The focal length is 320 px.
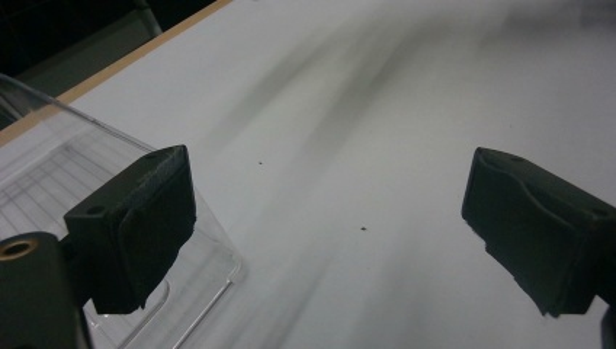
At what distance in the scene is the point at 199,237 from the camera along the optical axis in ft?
0.651

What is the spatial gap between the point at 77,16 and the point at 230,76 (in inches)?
62.59

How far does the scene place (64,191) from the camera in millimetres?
257

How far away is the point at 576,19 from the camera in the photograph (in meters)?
0.295

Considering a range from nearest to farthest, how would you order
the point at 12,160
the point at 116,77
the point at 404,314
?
1. the point at 404,314
2. the point at 12,160
3. the point at 116,77

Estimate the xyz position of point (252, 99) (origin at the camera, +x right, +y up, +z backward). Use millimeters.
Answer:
(-53, 72, -301)

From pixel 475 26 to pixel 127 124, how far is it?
365 mm

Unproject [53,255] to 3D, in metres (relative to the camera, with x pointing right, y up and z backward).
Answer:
(-0.049, -0.015, -0.060)

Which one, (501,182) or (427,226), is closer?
(501,182)

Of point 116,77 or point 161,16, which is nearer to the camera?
point 116,77

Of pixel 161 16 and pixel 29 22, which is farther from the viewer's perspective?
pixel 161 16

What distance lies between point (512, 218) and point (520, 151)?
149 millimetres

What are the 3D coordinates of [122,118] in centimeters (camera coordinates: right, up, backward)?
(-19.1, 5.8, -32.3)

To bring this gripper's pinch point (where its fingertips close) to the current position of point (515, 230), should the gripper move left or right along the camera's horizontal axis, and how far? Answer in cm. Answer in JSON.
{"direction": "right", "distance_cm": 4.6}

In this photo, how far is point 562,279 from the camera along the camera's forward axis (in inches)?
2.57

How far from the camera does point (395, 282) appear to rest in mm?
157

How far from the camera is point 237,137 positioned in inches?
10.40

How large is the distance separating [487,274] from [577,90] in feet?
0.562

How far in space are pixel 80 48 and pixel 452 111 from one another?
1796 millimetres

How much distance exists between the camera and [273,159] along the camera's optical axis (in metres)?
0.238

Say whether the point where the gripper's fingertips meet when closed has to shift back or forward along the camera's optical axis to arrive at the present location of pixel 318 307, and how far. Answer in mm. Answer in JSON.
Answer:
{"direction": "forward", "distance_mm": 48}

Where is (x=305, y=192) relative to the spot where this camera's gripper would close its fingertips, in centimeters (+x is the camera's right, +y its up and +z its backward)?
(-0.6, -1.6, -10.1)

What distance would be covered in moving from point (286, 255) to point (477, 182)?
11.7 centimetres

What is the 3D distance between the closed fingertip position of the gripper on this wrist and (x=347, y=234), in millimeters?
85

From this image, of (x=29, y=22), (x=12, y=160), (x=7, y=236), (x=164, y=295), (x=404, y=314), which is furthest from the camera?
(x=29, y=22)

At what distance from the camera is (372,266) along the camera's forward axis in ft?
0.540

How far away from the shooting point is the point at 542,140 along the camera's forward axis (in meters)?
0.201
